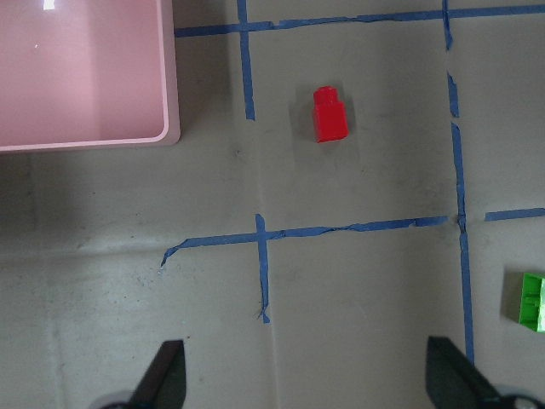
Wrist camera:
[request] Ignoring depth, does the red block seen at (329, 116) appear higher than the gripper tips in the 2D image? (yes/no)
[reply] yes
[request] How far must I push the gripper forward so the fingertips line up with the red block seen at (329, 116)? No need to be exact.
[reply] 11 in
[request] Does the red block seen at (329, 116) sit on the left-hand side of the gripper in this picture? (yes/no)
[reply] no
